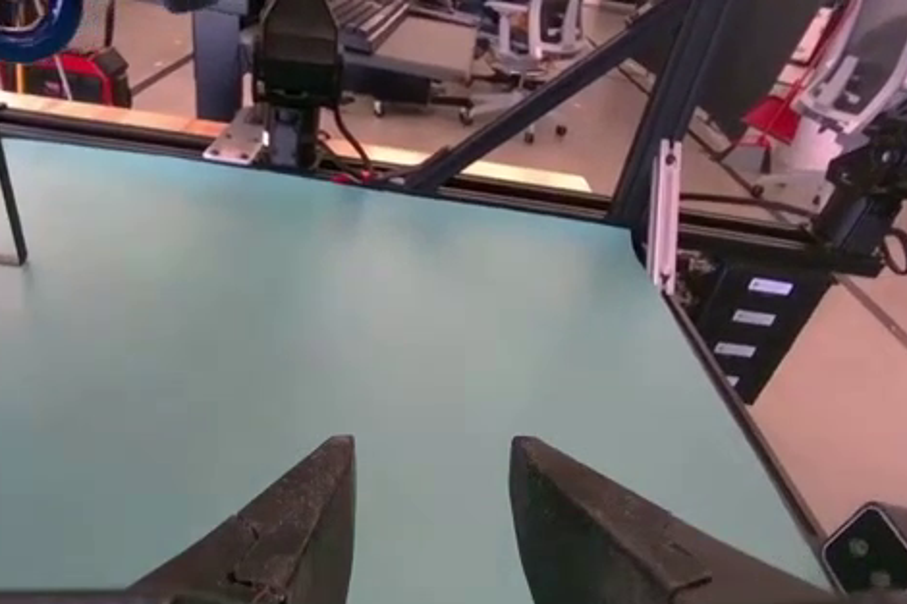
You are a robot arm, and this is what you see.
Relative to my gripper, is the handle seen at [31, 45] on the left or the right?
[a] left
[b] right

a

How much reach is still needed along the approach axis to get level with the handle seen at [31, 45]?
[a] 26.0 centimetres
[b] 37.9 centimetres
[c] 17.8 centimetres
[d] 55.3 centimetres

c

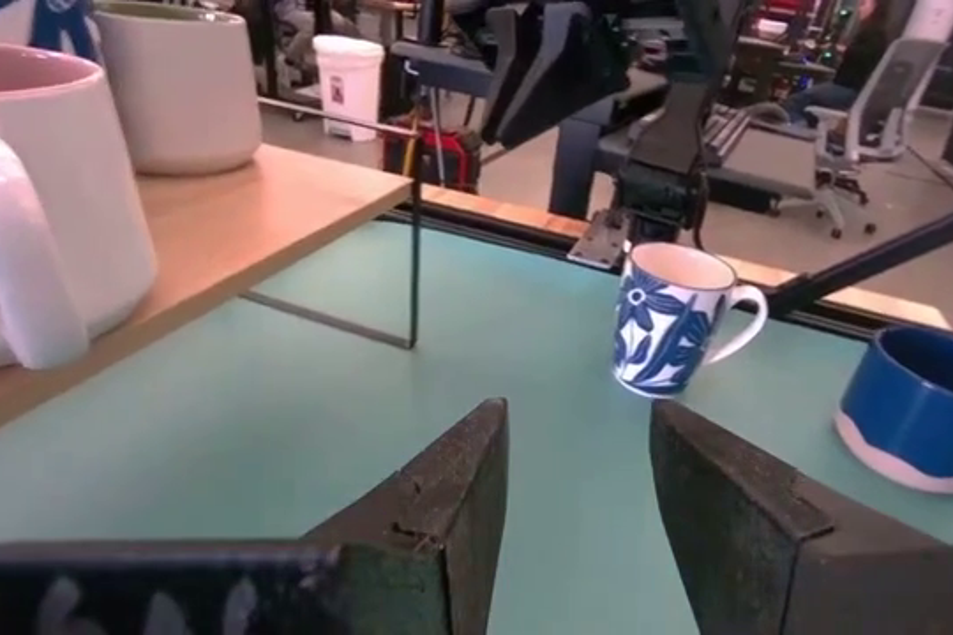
Relative to my gripper, is the handle seen at [0, 205] on the left or the right?
[a] left
[b] right

a

How much reach is still needed along the approach axis to get level with the handle seen at [0, 205]?
[a] 11.7 centimetres
[b] 7.2 centimetres
[c] 4.4 centimetres
[d] 19.2 centimetres

c

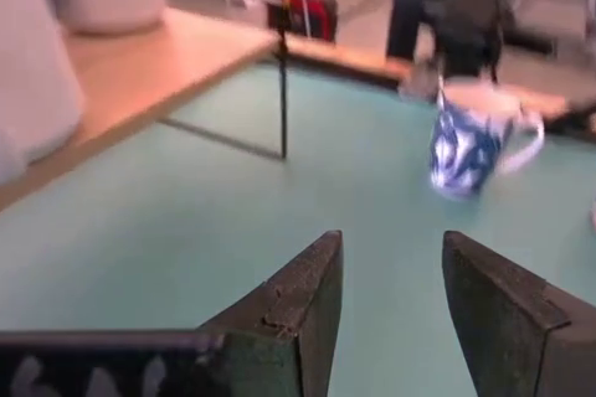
Relative to my gripper, is the mug seen at [479, 118] on the left or the right?
[a] right
[b] left

a

How much reach is still needed along the approach axis to get level with the mug seen at [479, 118]?
[a] 44.2 centimetres
[b] 29.5 centimetres

b

